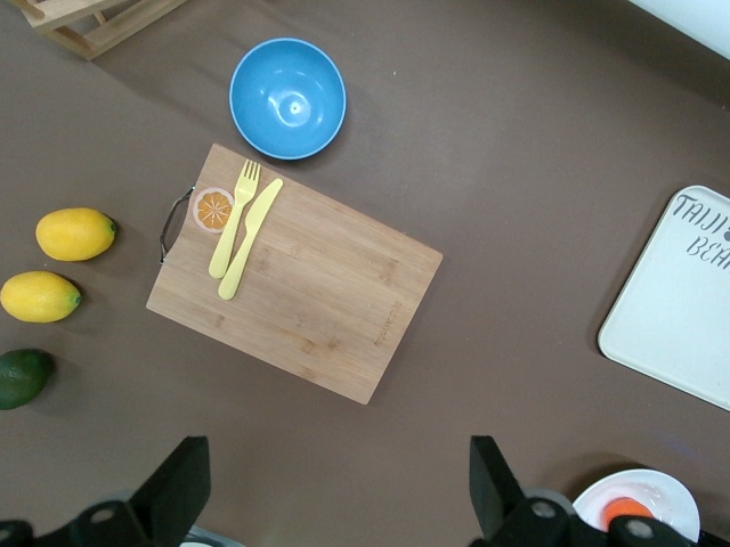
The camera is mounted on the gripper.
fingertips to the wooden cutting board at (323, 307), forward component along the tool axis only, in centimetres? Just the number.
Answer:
42.9
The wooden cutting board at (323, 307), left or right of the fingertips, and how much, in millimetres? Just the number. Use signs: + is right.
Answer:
-51
